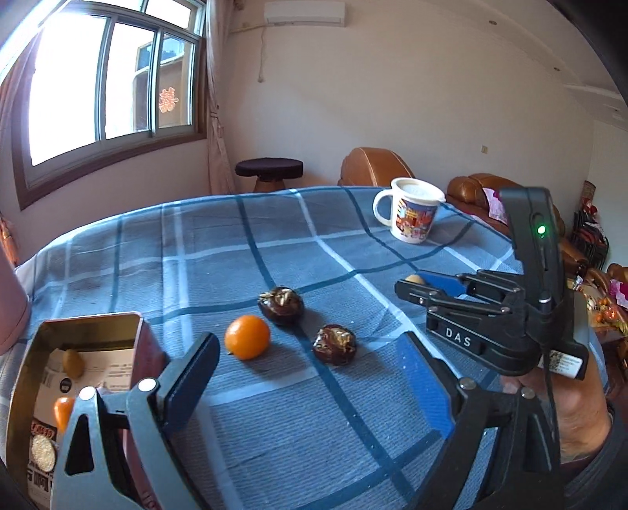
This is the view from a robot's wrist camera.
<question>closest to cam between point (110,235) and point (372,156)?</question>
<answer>Point (110,235)</answer>
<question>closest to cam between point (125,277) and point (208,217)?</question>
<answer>Point (125,277)</answer>
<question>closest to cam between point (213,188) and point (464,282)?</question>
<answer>Point (464,282)</answer>
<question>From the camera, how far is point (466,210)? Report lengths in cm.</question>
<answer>Approximately 180.3 cm</answer>
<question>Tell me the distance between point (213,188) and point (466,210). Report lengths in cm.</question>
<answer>Approximately 245.1 cm</answer>
